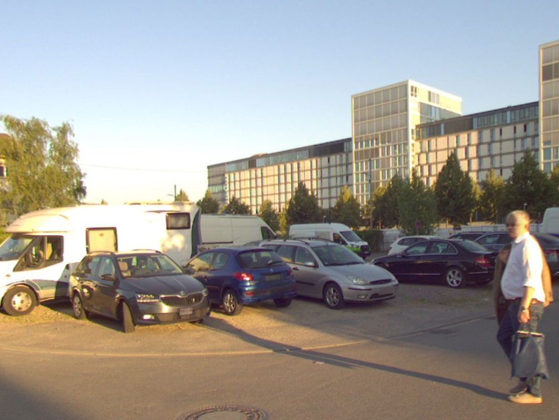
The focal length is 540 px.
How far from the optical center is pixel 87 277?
440 inches

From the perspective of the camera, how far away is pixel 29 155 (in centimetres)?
4606

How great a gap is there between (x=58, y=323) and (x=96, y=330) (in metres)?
1.68

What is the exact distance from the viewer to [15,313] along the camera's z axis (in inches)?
500

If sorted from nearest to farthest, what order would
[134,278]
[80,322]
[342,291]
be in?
[134,278]
[80,322]
[342,291]

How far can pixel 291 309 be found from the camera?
11.9 metres

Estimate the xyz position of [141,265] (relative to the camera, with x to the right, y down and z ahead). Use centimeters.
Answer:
(-274, 108, 1070)

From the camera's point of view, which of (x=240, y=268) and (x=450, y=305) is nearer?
(x=240, y=268)

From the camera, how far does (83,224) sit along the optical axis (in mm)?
13970

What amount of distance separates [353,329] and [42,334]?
575cm

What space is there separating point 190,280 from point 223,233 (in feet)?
35.4

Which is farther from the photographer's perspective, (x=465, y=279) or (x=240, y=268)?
(x=465, y=279)

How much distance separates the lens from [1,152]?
4573 centimetres

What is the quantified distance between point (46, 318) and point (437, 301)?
29.7 feet

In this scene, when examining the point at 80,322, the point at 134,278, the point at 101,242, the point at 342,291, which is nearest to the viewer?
the point at 134,278

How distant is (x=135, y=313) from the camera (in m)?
9.65

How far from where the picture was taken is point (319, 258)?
12.7m

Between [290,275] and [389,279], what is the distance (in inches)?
92.7

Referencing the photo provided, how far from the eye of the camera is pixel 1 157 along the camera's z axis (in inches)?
1802

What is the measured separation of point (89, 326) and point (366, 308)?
596cm

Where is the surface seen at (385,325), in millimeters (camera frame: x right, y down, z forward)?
(1974, 2094, 9813)

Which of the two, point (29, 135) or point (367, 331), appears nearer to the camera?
point (367, 331)

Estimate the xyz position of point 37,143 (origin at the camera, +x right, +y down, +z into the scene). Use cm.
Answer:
(-2009, -530, 4599)
